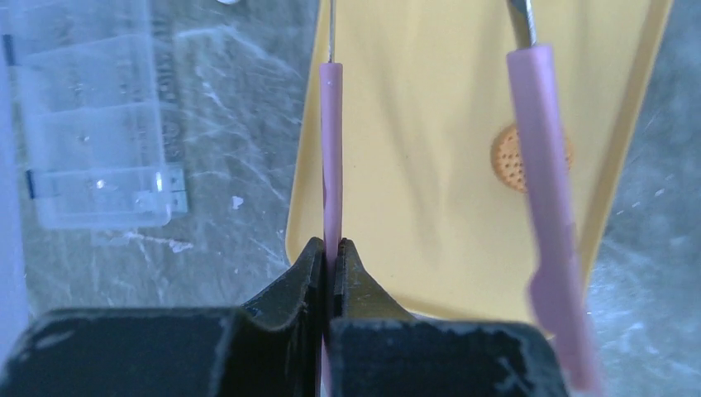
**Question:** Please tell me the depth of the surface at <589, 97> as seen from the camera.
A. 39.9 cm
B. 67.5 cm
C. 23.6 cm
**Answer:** C.

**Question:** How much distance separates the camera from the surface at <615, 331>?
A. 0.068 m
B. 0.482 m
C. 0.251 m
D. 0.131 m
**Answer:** C.

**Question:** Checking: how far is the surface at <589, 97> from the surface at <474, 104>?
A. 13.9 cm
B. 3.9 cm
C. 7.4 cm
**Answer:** C.

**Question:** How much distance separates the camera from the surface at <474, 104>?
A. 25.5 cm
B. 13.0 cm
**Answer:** A.

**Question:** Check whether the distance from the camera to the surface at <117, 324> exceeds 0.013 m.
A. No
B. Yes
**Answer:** B.

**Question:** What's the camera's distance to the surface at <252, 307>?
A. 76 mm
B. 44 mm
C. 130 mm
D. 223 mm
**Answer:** A.

